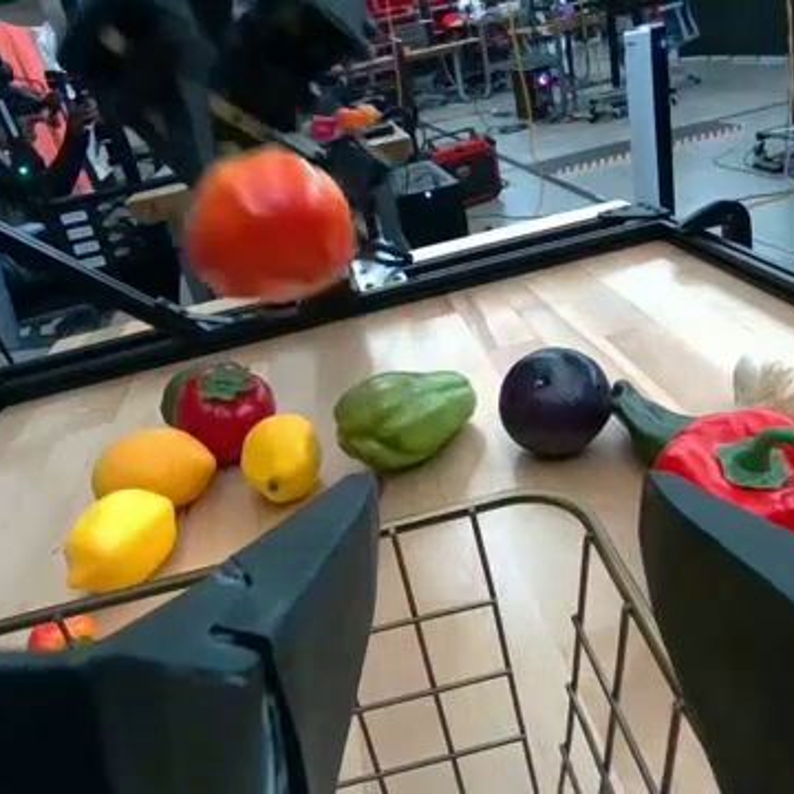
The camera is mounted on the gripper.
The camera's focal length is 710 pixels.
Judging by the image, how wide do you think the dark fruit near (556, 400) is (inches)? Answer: 2.7 in
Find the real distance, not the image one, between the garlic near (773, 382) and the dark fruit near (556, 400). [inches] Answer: 4.9 in
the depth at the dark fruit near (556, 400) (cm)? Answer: 42.4 cm
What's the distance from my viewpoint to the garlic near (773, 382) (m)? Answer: 0.413 m
